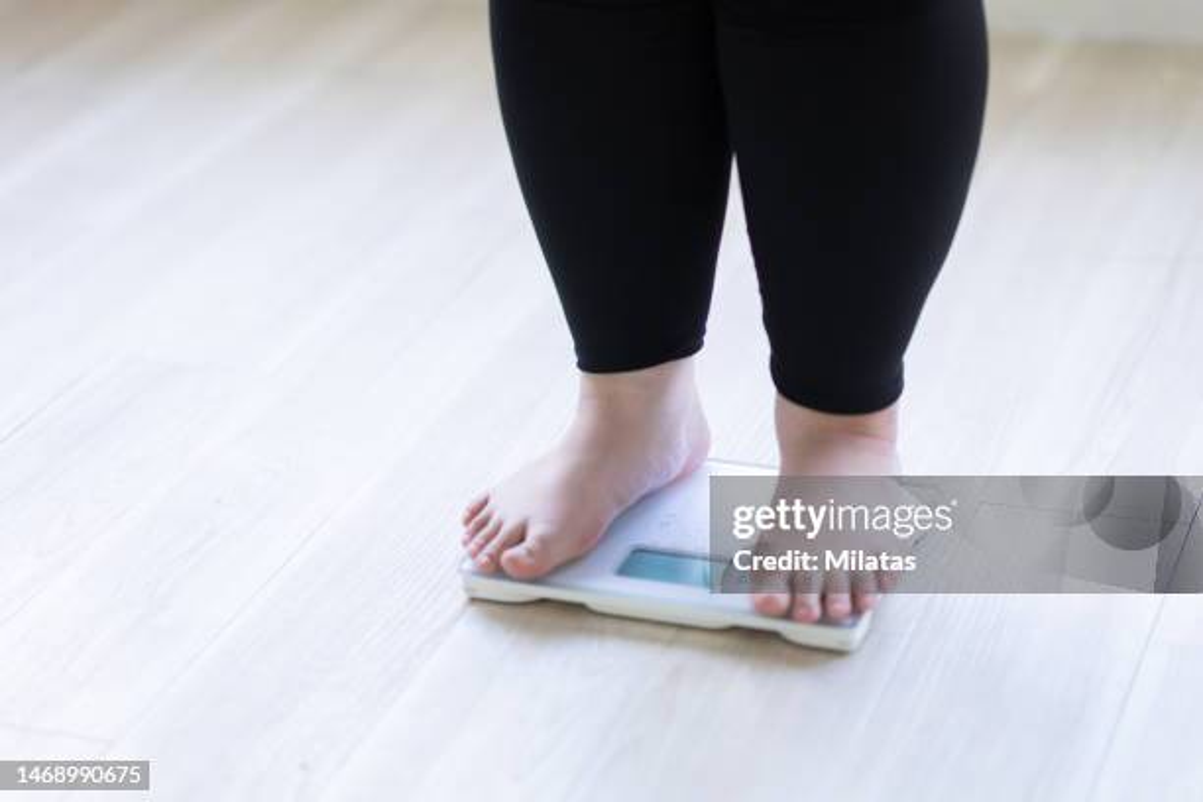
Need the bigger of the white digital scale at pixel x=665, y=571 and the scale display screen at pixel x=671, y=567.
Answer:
the white digital scale
